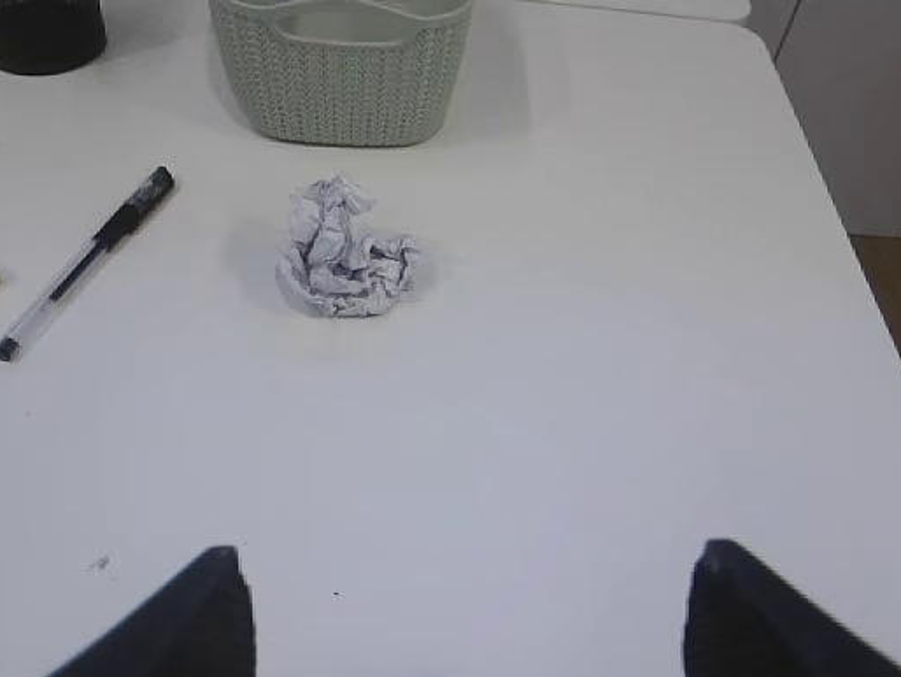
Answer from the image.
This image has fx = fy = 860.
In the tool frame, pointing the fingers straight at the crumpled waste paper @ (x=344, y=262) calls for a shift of 2.2 in to the left and 1.8 in down.
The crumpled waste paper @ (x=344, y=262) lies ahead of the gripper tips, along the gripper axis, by 12.4 in.
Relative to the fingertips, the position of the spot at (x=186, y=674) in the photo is lower.
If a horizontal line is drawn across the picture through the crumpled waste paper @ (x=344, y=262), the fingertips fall below it.
